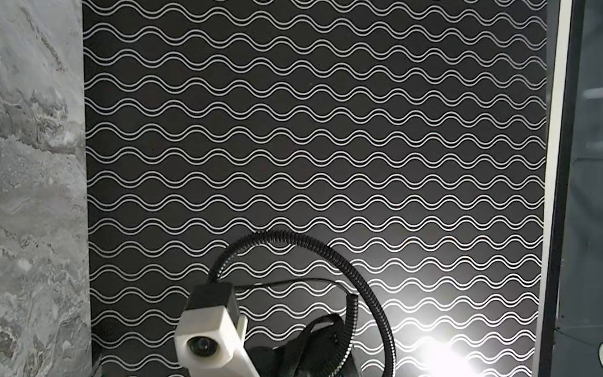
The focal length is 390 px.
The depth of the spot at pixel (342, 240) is 31.1 inches.
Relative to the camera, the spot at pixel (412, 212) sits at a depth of 31.8 inches.
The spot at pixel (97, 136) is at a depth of 28.0 inches.
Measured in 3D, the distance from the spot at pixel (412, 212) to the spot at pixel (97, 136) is 24.6 inches.
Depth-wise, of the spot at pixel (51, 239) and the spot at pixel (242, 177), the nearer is the spot at pixel (51, 239).
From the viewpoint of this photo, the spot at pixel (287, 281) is 30.8 inches away.
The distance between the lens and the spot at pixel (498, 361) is 33.8 inches.
